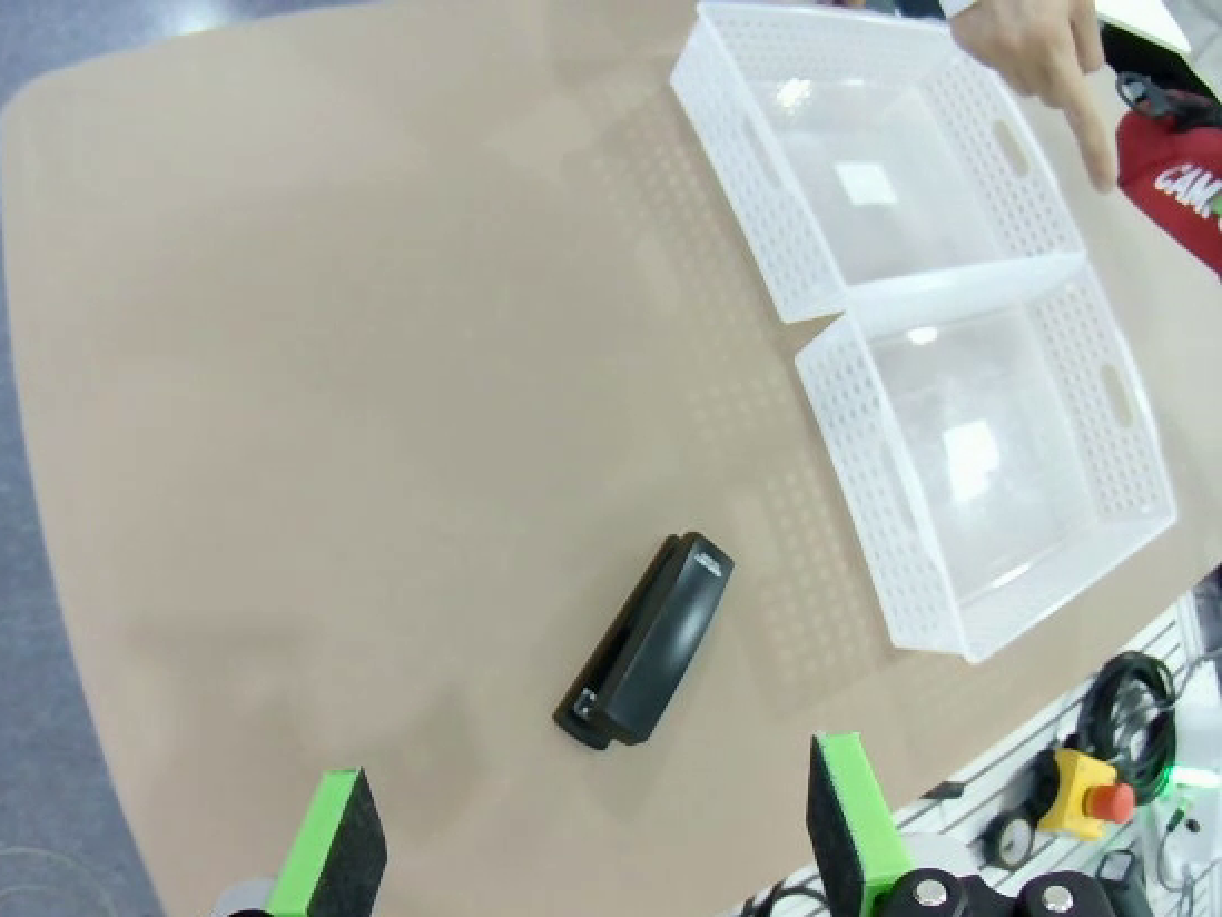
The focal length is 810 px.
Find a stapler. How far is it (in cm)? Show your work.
Location: (646, 644)
Edge pixels: (588, 745), (716, 547)
Apparent span = sqrt((716 - 588)^2 + (745 - 547)^2) = 236 px
Actual span ≈ 12.0 cm
Depth = focal length * actual span / apparent span = 810 * 12.0 / 236 = 41.2 cm
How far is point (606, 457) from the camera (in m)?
0.434
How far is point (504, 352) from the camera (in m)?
0.428
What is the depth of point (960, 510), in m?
0.494
